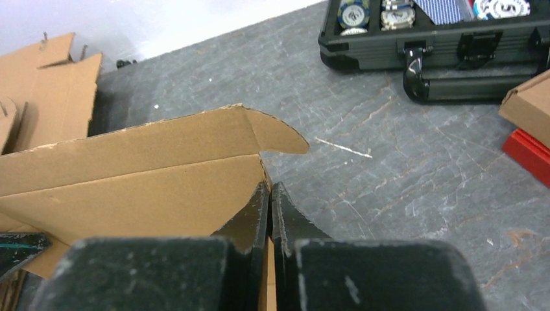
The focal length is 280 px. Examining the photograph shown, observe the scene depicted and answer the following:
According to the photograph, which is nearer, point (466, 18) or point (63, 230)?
point (63, 230)

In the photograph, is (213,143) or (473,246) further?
(473,246)

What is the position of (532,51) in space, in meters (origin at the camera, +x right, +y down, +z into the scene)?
(0.254, -0.103, 0.273)

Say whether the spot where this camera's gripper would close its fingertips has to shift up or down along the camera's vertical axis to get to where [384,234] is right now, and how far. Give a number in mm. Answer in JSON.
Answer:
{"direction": "down", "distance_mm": 54}

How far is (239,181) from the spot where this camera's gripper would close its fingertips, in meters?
0.019

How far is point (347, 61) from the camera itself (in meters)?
0.341

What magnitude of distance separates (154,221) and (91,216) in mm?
45

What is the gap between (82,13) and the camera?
1.611 ft

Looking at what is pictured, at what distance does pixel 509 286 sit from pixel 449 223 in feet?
0.186

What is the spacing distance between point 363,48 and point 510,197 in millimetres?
206

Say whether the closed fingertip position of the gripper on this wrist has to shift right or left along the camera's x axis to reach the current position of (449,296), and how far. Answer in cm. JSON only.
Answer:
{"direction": "right", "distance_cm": 2.0}

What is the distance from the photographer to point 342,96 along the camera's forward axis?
1.163 ft

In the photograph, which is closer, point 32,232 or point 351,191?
point 32,232

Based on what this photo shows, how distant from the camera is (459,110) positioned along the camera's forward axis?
0.298m

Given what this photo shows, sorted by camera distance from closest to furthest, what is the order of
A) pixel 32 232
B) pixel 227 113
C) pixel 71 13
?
pixel 227 113 < pixel 32 232 < pixel 71 13

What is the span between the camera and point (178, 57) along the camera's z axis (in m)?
0.517

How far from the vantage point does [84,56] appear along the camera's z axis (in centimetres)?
55.2

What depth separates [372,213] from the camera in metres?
0.265

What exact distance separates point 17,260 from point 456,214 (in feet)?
1.115

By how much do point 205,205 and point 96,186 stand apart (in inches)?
2.64

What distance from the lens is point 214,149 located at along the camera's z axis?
5.60 inches

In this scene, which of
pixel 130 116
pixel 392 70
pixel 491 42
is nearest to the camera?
pixel 491 42

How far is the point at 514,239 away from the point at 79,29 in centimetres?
69.2

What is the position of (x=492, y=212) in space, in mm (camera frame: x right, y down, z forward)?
(187, 48, 237)

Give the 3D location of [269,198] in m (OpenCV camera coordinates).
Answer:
(-0.002, 0.018, 0.120)

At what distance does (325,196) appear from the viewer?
11.32 inches

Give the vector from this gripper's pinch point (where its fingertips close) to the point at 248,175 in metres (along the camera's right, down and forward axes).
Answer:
(-0.012, -0.006, 0.004)
